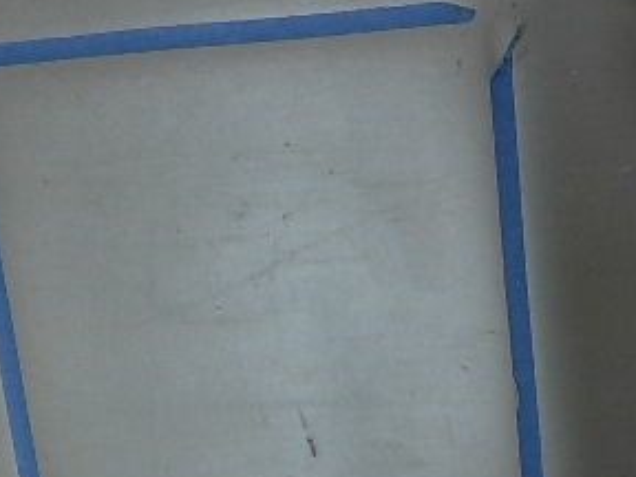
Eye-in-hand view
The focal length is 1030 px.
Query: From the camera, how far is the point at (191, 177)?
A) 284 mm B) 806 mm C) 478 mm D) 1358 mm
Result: C
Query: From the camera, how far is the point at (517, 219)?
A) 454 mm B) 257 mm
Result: A
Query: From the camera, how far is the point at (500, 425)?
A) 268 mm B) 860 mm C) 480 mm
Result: C
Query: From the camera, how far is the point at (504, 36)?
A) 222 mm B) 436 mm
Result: B
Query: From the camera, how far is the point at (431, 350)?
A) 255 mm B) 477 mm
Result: B
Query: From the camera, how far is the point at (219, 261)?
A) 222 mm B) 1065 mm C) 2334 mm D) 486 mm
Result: D
